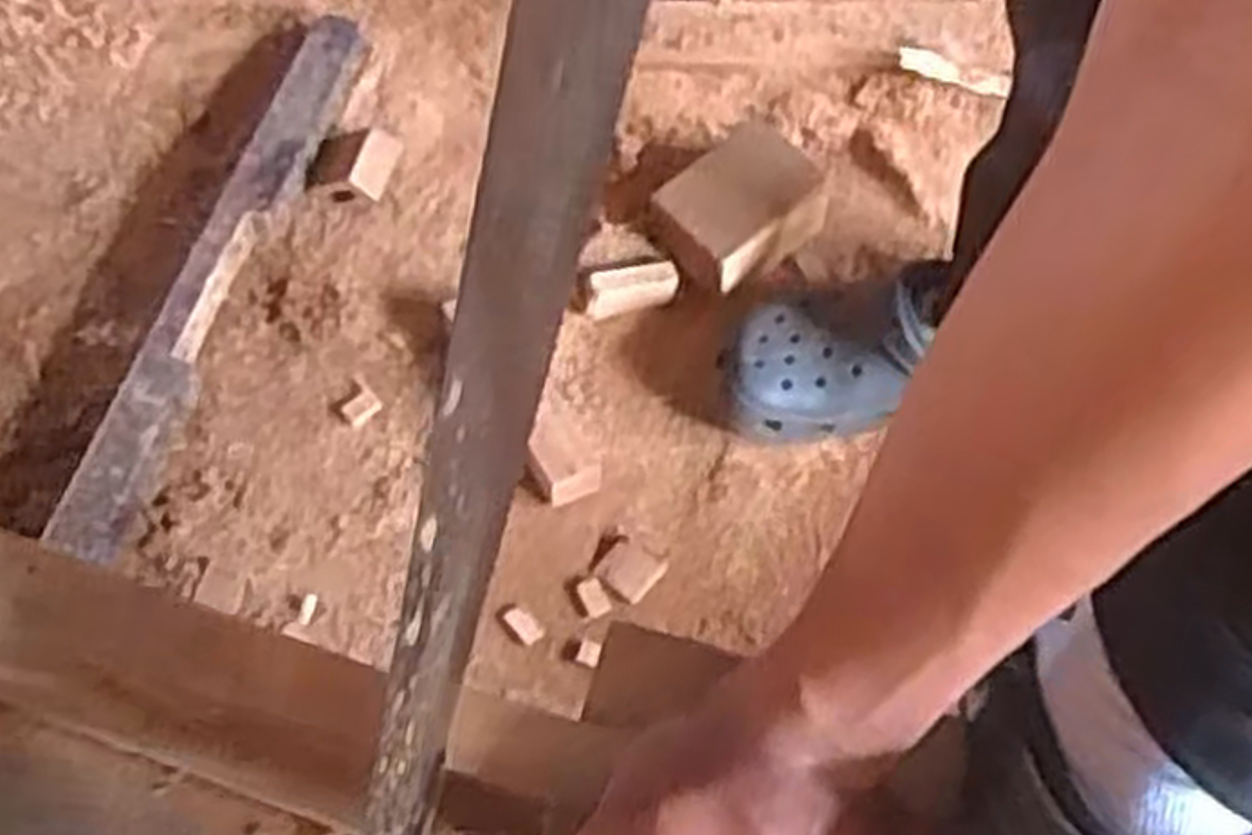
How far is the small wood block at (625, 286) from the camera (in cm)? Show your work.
Edge pixels: (582, 299), (679, 281)
Actual size ≈ 7.5 cm
Size in the image = sqrt((679 - 582)^2 + (299 - 281)^2) = 99 px
Focal length ≈ 1370 px
Distance from the camera = focal length * actual size / size in the image = 1370 * 7.5 / 99 = 103.8 cm
